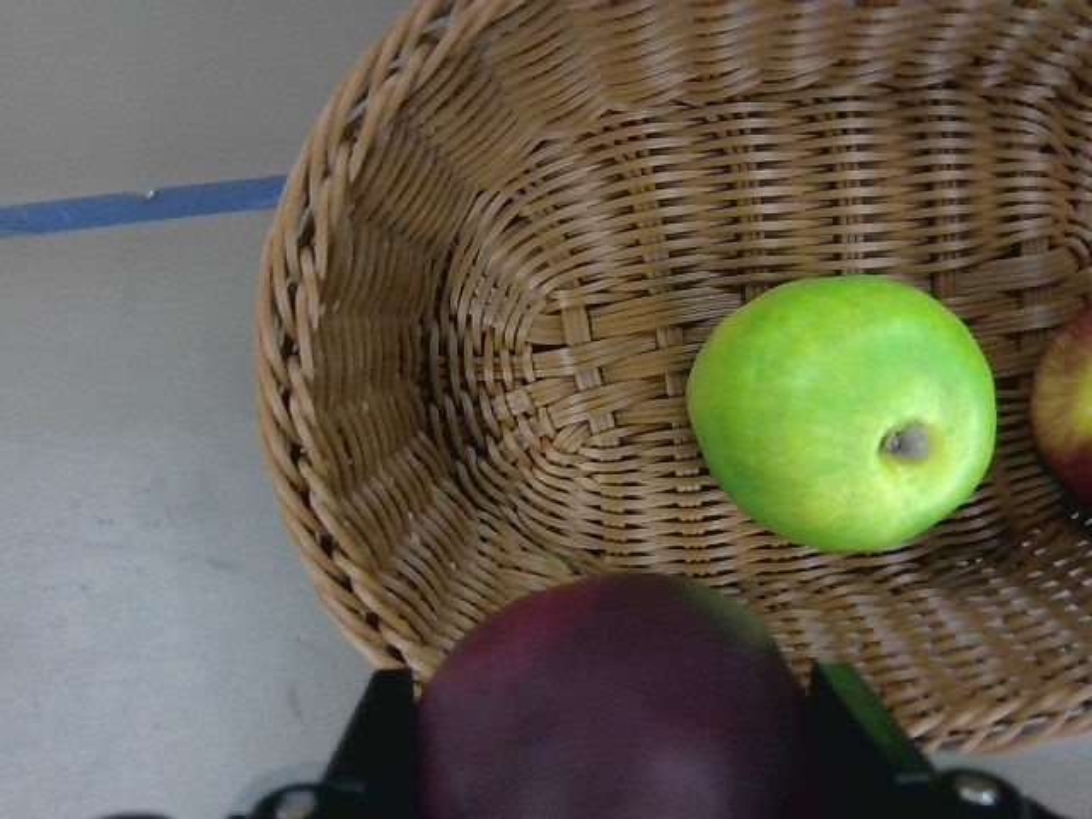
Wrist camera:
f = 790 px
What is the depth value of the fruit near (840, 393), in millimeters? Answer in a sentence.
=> The z-distance from the camera to the fruit near (840, 393) is 205 mm.
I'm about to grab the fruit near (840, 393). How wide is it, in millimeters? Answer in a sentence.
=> The width of the fruit near (840, 393) is 80 mm.
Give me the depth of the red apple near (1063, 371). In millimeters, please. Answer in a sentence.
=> Along the camera's viewing axis, the red apple near (1063, 371) is 257 mm out.
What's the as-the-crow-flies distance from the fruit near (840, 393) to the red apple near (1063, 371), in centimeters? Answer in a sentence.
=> distance from the fruit near (840, 393) to the red apple near (1063, 371) is roughly 10.6 cm
